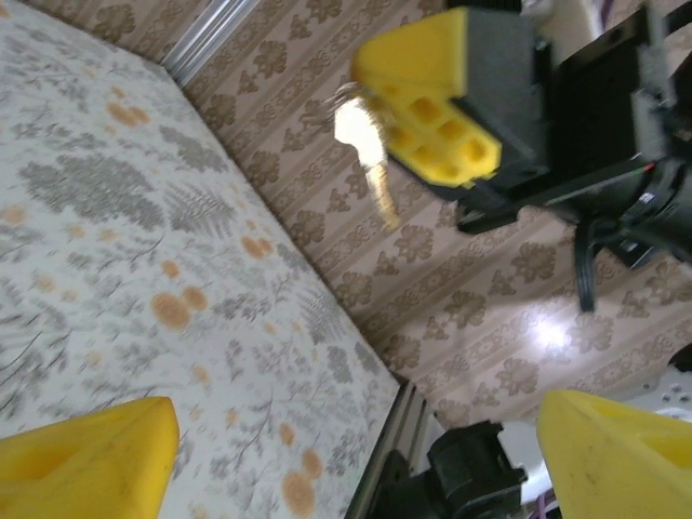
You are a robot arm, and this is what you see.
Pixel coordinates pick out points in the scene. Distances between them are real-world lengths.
d(the spot at pixel (80, 203), the spot at pixel (34, 414)) = 21 cm
the spot at pixel (80, 203) depth = 39 cm
viewer distance to the spot at pixel (72, 263) = 34 cm
estimated depth of the spot at pixel (35, 218) = 34 cm
the spot at pixel (470, 245) range from camera = 70 cm
depth at the spot at pixel (421, 144) = 16 cm
